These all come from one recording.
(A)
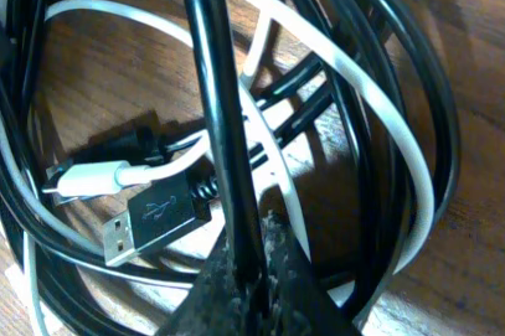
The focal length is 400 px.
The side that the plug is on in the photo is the left.
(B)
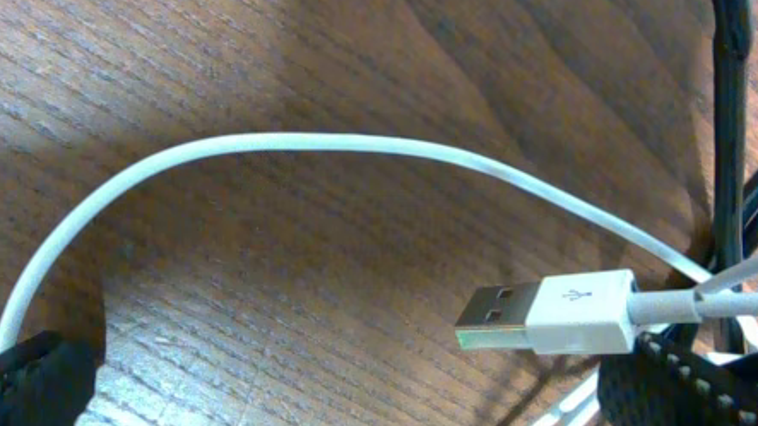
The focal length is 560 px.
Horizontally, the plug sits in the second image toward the right.
